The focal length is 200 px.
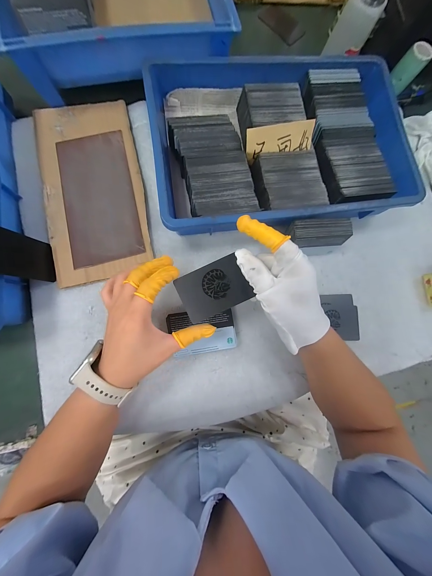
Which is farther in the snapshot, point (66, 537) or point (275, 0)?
point (275, 0)

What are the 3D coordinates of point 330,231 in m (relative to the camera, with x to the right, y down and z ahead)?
(0.157, -0.078, 0.282)

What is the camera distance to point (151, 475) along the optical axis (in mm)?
238

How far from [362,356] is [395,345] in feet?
0.18

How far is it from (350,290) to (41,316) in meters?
0.45

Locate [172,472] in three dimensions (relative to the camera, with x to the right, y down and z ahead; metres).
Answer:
(-0.052, 0.218, 0.242)

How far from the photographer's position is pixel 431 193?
0.36 m

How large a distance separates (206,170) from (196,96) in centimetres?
15.6

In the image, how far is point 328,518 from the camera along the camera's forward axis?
0.605ft

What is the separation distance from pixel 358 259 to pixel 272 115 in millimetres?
254

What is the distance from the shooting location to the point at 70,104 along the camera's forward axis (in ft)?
1.03

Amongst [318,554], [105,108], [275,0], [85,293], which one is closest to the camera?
[318,554]

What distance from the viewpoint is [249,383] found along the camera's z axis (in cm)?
29.1

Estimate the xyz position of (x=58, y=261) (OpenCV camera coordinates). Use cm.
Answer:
(-21.4, -3.7, 27.9)

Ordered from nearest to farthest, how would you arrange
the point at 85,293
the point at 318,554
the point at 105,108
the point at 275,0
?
the point at 318,554
the point at 85,293
the point at 105,108
the point at 275,0

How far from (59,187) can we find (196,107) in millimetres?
249

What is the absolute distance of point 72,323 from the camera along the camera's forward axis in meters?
0.28

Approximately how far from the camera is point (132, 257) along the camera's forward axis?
0.29 meters

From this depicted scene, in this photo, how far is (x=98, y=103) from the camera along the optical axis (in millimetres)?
319

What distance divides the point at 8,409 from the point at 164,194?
0.34 meters

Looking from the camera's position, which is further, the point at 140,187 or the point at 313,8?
the point at 313,8

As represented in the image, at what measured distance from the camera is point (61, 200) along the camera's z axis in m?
0.29
